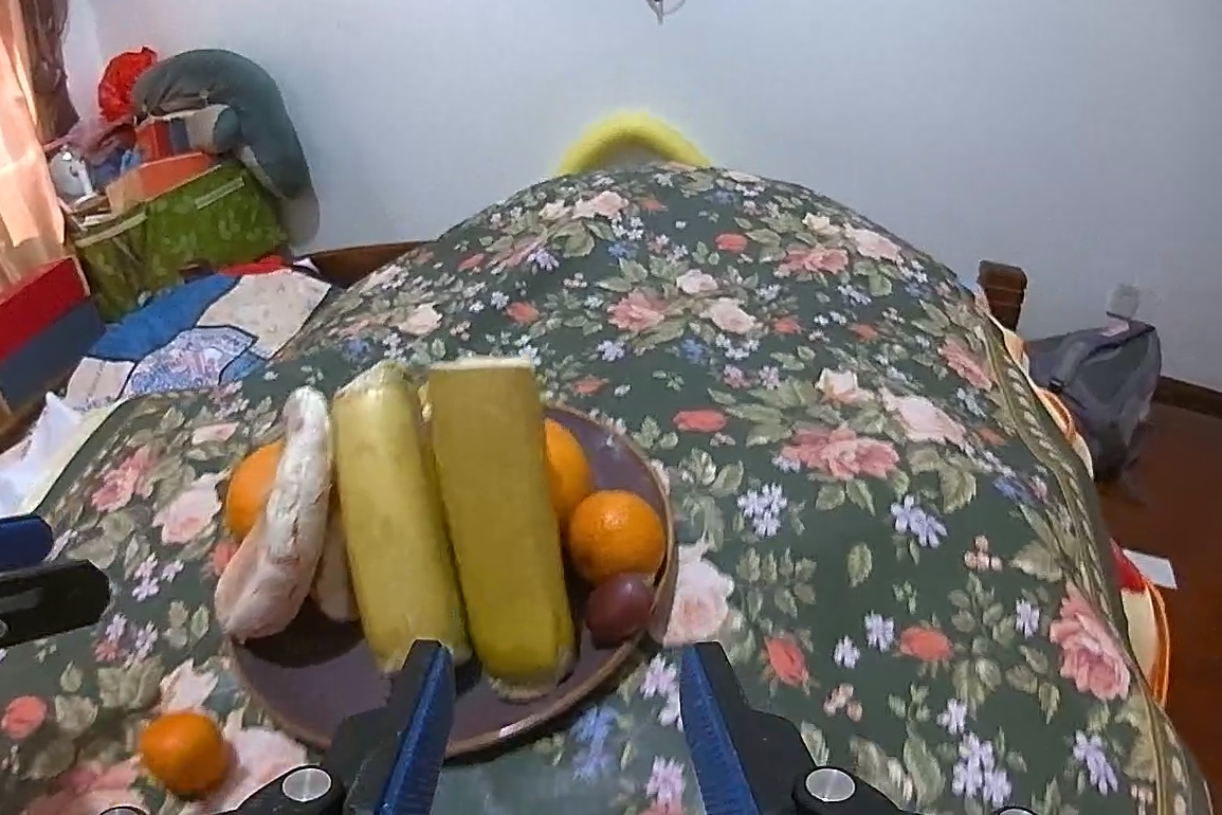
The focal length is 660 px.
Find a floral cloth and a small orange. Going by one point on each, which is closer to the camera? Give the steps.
Floral cloth: at (895, 558), depth: about 25.3 cm
Small orange: at (619, 533), depth: about 22.5 cm
Compare the depths: 22.5 < 25.3
Closer to the camera: small orange
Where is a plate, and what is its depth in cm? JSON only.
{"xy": [313, 672], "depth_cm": 23.8}
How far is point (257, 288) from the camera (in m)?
0.975
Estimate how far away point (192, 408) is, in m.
0.396
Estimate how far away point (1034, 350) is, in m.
1.086
